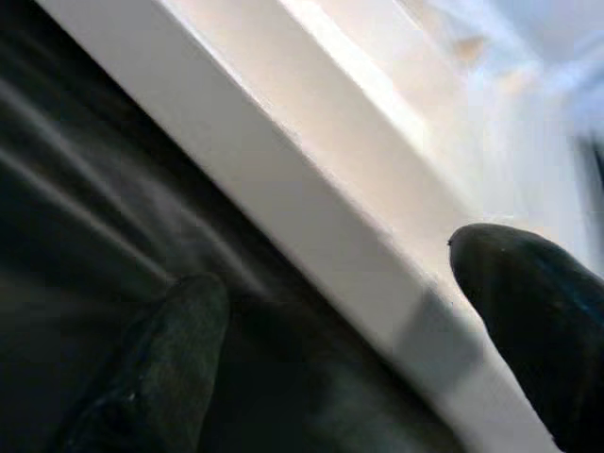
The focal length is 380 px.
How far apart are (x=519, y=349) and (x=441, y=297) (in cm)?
3.6

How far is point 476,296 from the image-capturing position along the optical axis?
0.088m

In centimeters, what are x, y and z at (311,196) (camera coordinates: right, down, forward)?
(0.3, -0.8, 11.8)

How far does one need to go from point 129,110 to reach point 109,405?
0.385ft

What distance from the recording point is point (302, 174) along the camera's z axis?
0.383 feet

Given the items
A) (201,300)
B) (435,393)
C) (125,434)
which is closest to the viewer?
(125,434)

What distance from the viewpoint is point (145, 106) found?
13.1cm

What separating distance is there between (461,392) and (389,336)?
0.027m

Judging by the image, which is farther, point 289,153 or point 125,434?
point 289,153

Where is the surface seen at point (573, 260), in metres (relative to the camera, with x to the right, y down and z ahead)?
(0.049, 0.007, 0.069)

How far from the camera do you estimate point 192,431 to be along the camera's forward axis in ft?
0.232

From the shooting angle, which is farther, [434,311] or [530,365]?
[434,311]

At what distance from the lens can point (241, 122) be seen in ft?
0.384

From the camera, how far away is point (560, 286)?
0.062 metres

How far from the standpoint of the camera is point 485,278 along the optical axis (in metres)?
0.083

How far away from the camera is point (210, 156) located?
129 millimetres

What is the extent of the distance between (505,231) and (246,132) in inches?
3.04

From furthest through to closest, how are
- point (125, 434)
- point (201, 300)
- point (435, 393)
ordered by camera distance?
point (435, 393), point (201, 300), point (125, 434)

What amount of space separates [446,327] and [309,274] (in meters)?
0.048

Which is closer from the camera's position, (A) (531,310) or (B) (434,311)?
(A) (531,310)

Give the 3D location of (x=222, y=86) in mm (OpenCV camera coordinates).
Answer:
(-24, -40, 113)

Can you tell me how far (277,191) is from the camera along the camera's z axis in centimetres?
12.4

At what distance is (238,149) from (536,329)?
0.094 meters
